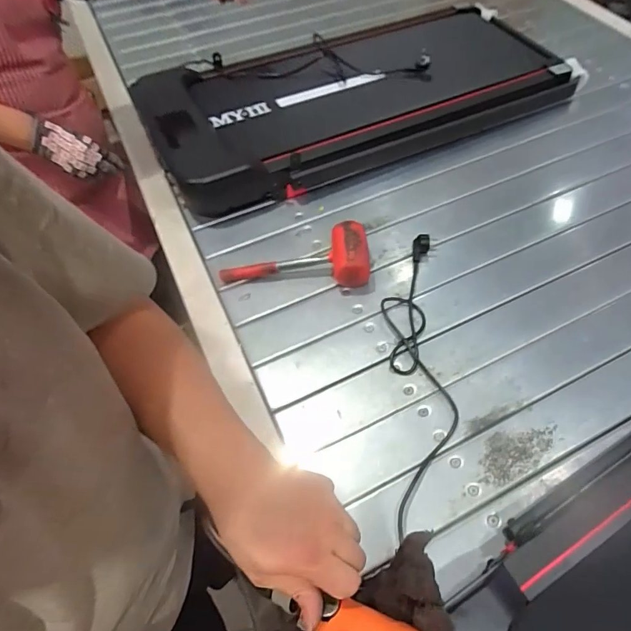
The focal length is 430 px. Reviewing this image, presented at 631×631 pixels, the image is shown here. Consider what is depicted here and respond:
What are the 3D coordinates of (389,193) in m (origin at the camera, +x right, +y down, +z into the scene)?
(0.193, -0.293, 1.080)

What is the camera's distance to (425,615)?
0.278m

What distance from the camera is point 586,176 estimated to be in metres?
1.073

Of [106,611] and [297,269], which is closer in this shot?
[106,611]

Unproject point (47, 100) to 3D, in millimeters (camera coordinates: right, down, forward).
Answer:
(-529, -426, 1034)

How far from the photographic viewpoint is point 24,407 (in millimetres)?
277

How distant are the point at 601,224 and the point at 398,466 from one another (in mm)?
765

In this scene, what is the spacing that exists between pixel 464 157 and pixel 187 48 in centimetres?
105.8

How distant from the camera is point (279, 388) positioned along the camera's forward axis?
77.7 cm

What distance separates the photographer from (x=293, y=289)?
90.9cm

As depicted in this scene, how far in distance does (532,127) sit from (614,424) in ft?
3.037

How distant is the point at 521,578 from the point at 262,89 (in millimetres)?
1298

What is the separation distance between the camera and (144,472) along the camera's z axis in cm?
37.0

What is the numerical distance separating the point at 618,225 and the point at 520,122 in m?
0.455

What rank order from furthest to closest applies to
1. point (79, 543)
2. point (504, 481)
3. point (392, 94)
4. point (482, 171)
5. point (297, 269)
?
point (392, 94) > point (482, 171) > point (297, 269) > point (504, 481) > point (79, 543)

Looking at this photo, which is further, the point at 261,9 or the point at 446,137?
the point at 261,9

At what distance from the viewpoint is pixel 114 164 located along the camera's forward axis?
3.224 feet

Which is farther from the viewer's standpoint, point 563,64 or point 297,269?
point 563,64

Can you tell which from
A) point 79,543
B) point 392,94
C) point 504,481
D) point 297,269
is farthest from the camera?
point 392,94

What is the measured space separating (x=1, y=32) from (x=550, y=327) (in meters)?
1.100

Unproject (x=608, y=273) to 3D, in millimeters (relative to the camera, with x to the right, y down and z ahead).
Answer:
(632, -89, 843)

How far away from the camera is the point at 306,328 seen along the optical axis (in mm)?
853

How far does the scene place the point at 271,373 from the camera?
80.0 cm
